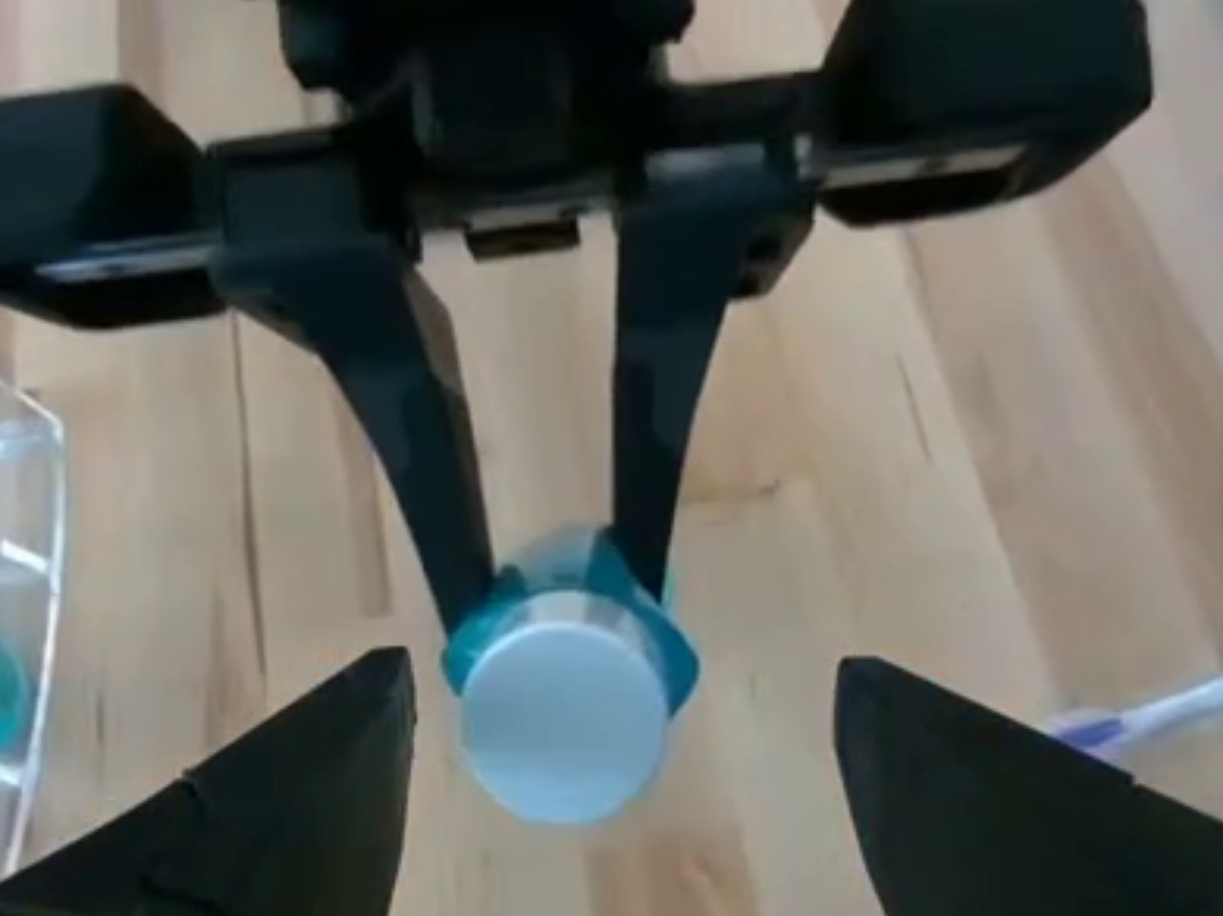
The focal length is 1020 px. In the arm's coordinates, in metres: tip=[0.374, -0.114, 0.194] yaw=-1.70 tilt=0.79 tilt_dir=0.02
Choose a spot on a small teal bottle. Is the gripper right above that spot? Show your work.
Small teal bottle: pixel (569, 660)
Going straight down, the gripper lands at: (626, 695)
Error right in the picture ≈ -0.006 m
Error up in the picture ≈ 0.002 m
Picture right, in the arm's axes = (cos(yaw), sin(yaw)) = (cos(-1.70), sin(-1.70)) = (-0.129, -0.992)
Picture up, in the arm's axes = (-sin(yaw), cos(yaw)) = (0.992, -0.129)
Move = error right · picture right + error up · picture up = -0.006 · (-0.129, -0.992) + 0.002 · (0.992, -0.129) = (0.003, 0.006) m
New position = tip + move = (0.374, -0.114) + (0.003, 0.006) = (0.377, -0.108) m
Length of the move = √(0.003² + 0.006²) = 0.007 m
Lined up (within 0.02 m)? 0.007 < 0.02, so yes
